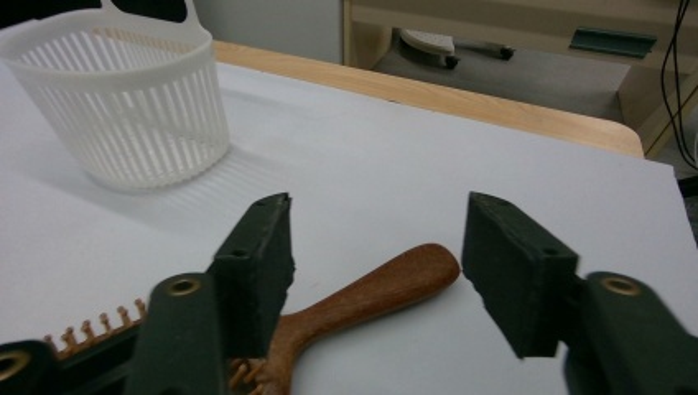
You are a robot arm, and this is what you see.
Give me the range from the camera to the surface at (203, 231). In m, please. Approximately 0.242 m.
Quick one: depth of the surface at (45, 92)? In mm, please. Approximately 216 mm.
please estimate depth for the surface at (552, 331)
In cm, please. Approximately 7.4 cm.
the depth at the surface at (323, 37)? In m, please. Approximately 1.468 m.
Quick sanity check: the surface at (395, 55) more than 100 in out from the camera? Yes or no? No.
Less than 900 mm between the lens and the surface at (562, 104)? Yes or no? No.
